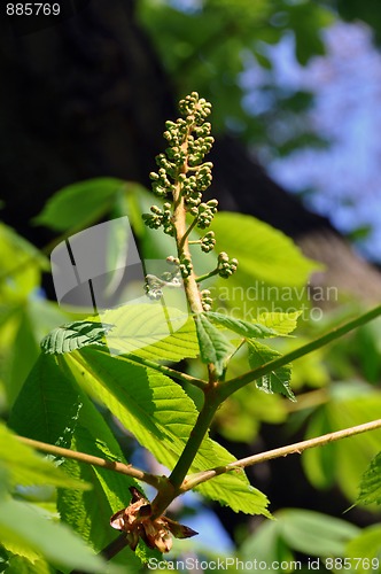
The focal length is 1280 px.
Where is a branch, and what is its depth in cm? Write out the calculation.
Position in the image: (94, 462)
Endpoints: (17, 437), (162, 481)
Span in pixels = √((162 - 17)² + (481 - 437)²) = 152 px
True span ≈ 6.5 cm
Depth = focal length · true span / span in pixels = 1280 · 6.5 / 152 = 54.7 cm
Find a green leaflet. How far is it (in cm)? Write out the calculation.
Position in the image: (161, 420)
Endpoints: (76, 351), (266, 514)
Span in pixels = √((266 - 76)² + (514 - 351)²) = 250 px
True span ≈ 11.8 cm
Depth = focal length · true span / span in pixels = 1280 · 11.8 / 250 = 60.4 cm
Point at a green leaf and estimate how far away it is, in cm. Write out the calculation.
Position in the image: (82, 433)
Endpoints: (38, 362), (132, 559)
Span in pixels = √((132 - 38)² + (559 - 362)²) = 218 px
True span ≈ 10.5 cm
Depth = focal length · true span / span in pixels = 1280 · 10.5 / 218 = 61.7 cm
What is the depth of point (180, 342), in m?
0.589
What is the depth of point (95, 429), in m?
0.621
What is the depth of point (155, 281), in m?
0.594
